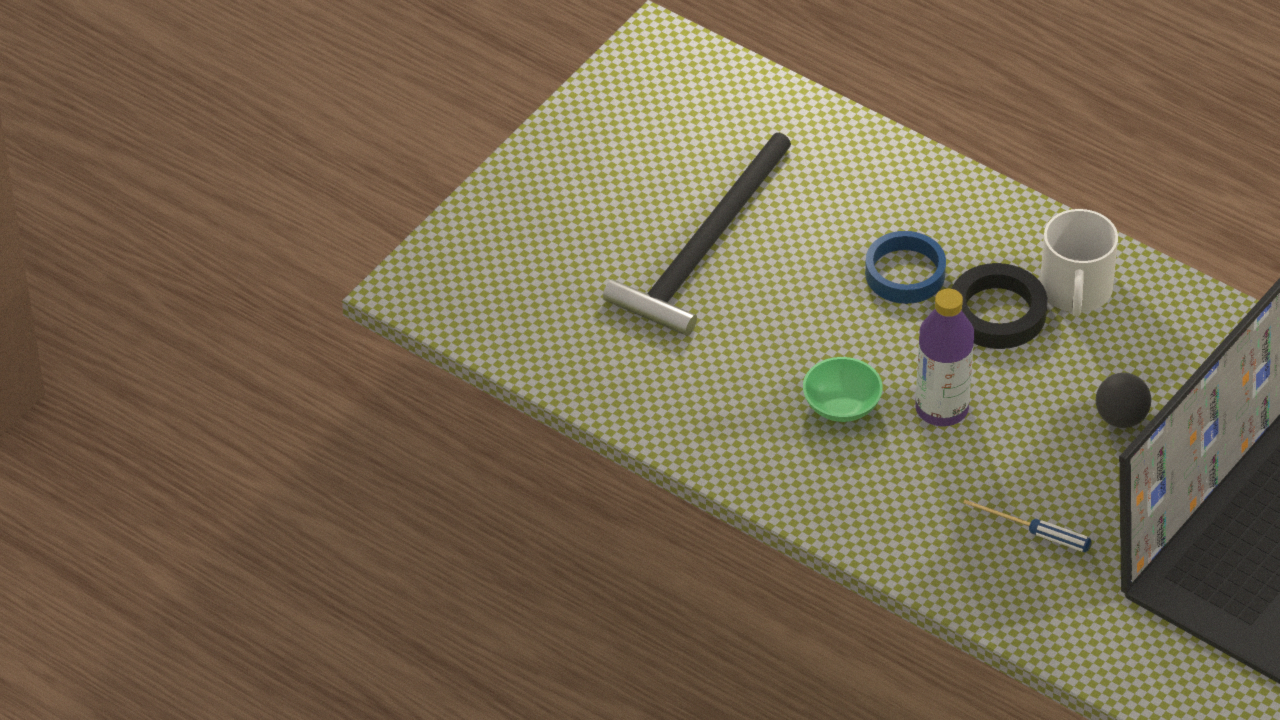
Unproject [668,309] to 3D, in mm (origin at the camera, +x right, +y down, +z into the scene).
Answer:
(33, -58, 5265)

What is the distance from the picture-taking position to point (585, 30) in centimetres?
650.2

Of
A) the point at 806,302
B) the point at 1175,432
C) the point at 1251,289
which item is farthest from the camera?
the point at 1251,289

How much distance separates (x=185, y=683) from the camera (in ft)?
18.82

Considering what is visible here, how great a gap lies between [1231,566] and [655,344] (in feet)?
2.34

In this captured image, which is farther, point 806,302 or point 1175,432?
point 806,302

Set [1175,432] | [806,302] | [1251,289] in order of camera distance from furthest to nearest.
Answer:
1. [1251,289]
2. [806,302]
3. [1175,432]

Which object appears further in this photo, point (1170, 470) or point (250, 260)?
point (250, 260)

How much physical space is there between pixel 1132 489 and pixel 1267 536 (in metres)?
0.23

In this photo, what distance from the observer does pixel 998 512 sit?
508.2cm

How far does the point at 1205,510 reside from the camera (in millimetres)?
5081

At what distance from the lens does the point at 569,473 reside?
5.96m

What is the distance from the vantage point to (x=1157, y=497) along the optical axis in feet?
16.30

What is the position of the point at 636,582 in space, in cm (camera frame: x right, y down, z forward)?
(-0.4, 28.2, 583.9)

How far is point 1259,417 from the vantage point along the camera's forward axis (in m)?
5.12

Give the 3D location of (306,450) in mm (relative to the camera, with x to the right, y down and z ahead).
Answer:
(-434, 118, 5989)

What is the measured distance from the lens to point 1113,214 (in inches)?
246.36

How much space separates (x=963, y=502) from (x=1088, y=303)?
33.2cm

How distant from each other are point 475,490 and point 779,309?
0.78m

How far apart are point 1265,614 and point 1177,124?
1.51 meters

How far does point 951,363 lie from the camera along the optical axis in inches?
200.81

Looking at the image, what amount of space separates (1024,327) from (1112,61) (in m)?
1.28

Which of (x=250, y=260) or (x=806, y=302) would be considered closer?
(x=806, y=302)
